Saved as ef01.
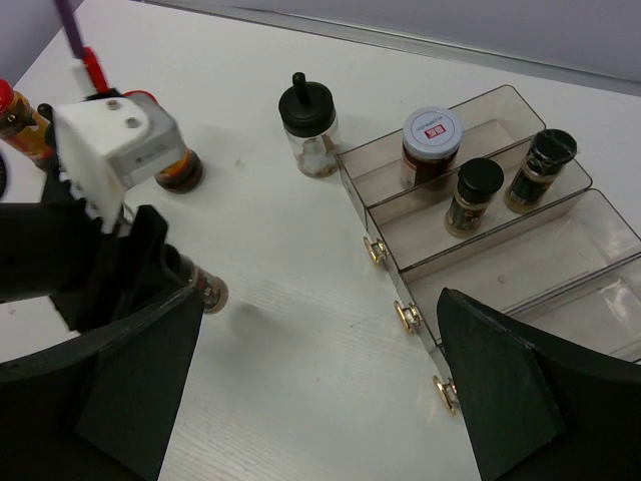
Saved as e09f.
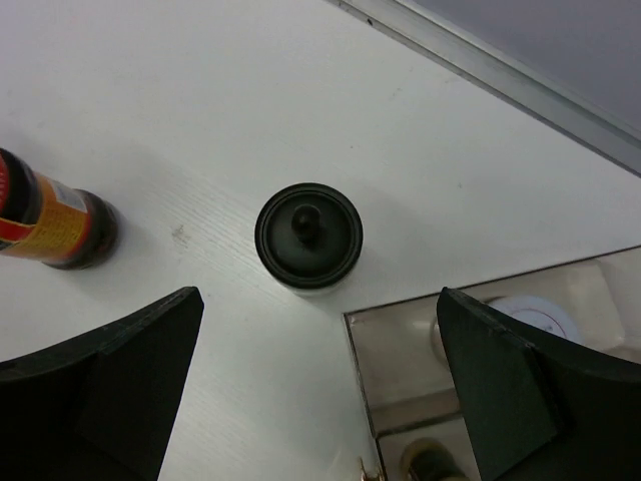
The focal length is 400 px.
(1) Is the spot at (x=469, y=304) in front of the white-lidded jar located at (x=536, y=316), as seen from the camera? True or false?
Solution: true
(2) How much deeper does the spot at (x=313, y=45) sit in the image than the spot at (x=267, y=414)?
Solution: 0.058 metres
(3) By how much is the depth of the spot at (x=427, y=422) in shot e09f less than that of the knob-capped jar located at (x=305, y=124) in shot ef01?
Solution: 0.125 metres
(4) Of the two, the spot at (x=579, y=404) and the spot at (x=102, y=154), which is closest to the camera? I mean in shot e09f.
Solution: the spot at (x=579, y=404)
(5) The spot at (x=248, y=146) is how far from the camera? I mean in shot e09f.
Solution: 0.347 metres
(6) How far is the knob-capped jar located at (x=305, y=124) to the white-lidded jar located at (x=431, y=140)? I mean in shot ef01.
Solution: 0.134 metres
